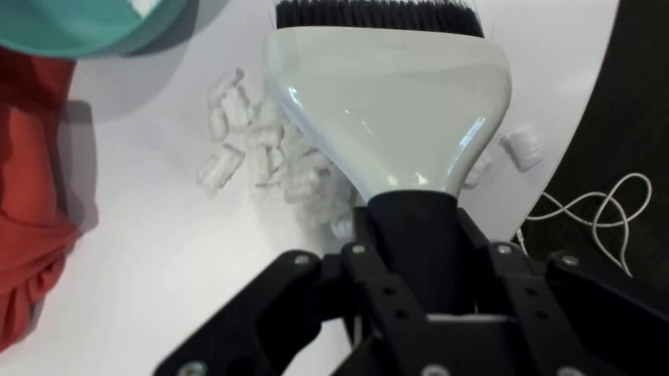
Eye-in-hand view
<question>The surface at (470, 102) and the surface at (39, 150): which one is nearer to the camera?</question>
<answer>I'd say the surface at (470, 102).</answer>
<question>Who's closer to the camera, the surface at (37, 138) or the surface at (554, 77)?</question>
<answer>The surface at (37, 138) is closest.</answer>
<question>How far does the surface at (268, 258) lie from the point of view of this shot? A rough figure will do.</question>
<answer>Its depth is about 313 millimeters.</answer>
<question>How far into the scene is the surface at (49, 350), counting from the camera? A rough figure will do.</question>
<answer>Somewhere near 316 millimeters.</answer>
<question>Depth estimate for the surface at (206, 236), please. A rough figure will do.</question>
<answer>315 millimeters, roughly.</answer>
<question>Give the 3D distance separating the surface at (206, 236) and the surface at (554, 77). A rough figure will do.</question>
<answer>The distance is about 317 millimeters.</answer>
<question>how far is the surface at (37, 138) from the surface at (268, 258) in real life
A rough figure will do.</question>
<answer>I'd say 184 millimeters.</answer>
